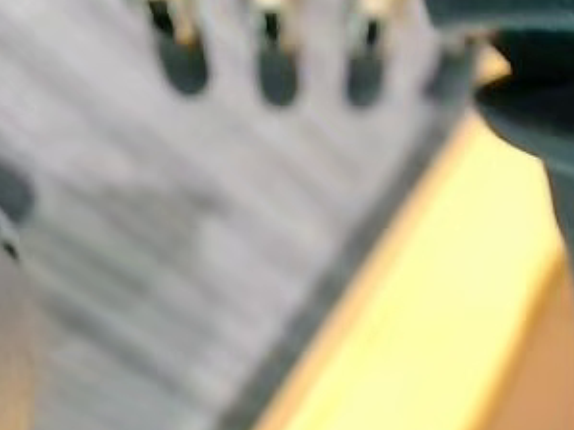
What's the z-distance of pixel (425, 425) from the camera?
49.9 cm.

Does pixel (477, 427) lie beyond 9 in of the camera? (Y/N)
Y.

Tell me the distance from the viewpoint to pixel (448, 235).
52.0 cm.

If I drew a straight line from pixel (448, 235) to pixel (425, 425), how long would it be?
16.6 cm.

